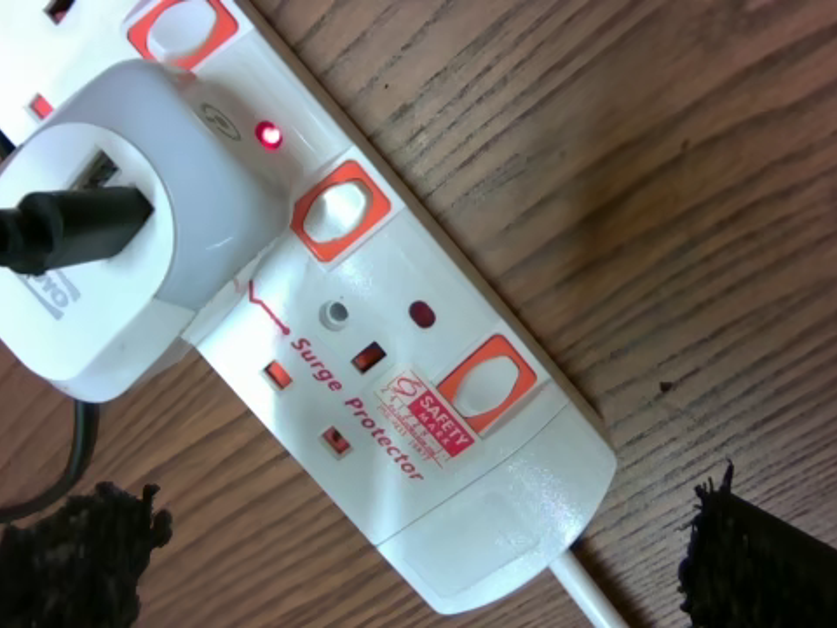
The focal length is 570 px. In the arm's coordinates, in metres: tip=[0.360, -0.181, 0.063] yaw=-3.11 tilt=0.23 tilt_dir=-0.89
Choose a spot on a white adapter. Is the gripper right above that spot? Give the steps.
White adapter: pixel (206, 171)
Where the gripper would land: (451, 409)
Error right in the image ≈ -0.042 m
Error up in the image ≈ 0.056 m
Image right, in the arm's axes = (cos(yaw), sin(yaw)) = (cos(-3.11), sin(-3.11)) = (-1.000, -0.032)
Image up, in the arm's axes = (-sin(yaw), cos(yaw)) = (0.032, -1.000)
Move = error right · image right + error up · image up = -0.042 · (-1.000, -0.032) + 0.056 · (0.032, -1.000) = (0.044, -0.055) m
New position = tip + move = (0.360, -0.181) + (0.044, -0.055) = (0.404, -0.236) m
Length of the move = √(0.044² + (-0.055)²) = 0.070 m
Lined up (within 0.02 m)? 0.070 ≥ 0.02, so no
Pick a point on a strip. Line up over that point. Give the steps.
Strip: pixel (271, 135)
Where the gripper would land: (451, 409)
Error right in the image ≈ -0.043 m
Error up in the image ≈ 0.064 m
Image right, in the arm's axes = (cos(yaw), sin(yaw)) = (cos(-3.11), sin(-3.11)) = (-1.000, -0.032)
Image up, in the arm's axes = (-sin(yaw), cos(yaw)) = (0.032, -1.000)
Move = error right · image right + error up · image up = -0.043 · (-1.000, -0.032) + 0.064 · (0.032, -1.000) = (0.045, -0.063) m
New position = tip + move = (0.360, -0.181) + (0.045, -0.063) = (0.405, -0.244) m
Length of the move = √(0.045² + (-0.063)²) = 0.077 m
Lined up before moving (within 0.02 m)? 0.077 ≥ 0.02, so no
